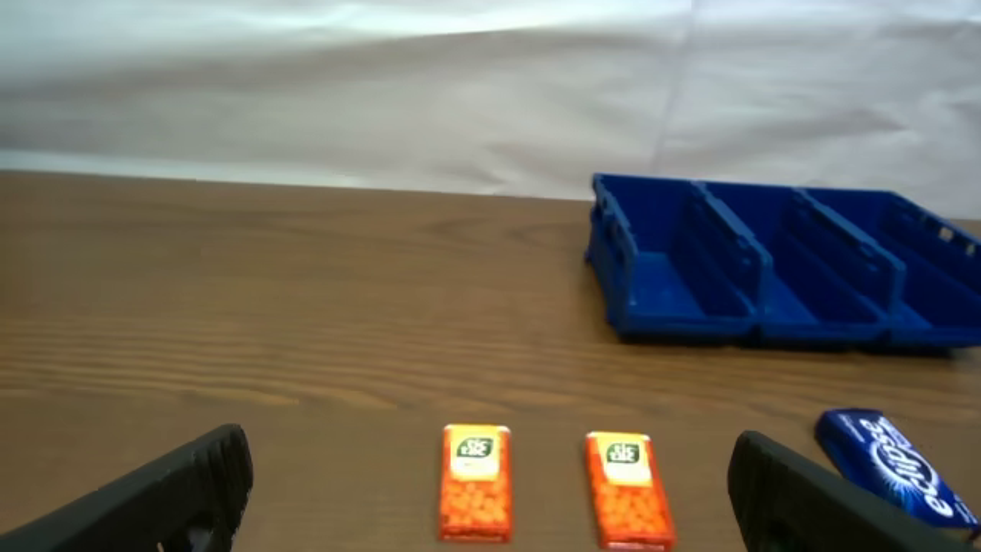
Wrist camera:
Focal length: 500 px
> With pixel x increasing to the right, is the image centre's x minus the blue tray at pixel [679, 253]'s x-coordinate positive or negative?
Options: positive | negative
negative
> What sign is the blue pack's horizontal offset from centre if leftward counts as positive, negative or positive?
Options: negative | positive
negative
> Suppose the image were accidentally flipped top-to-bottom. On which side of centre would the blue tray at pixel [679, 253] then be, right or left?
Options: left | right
right
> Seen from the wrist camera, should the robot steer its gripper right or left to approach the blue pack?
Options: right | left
right
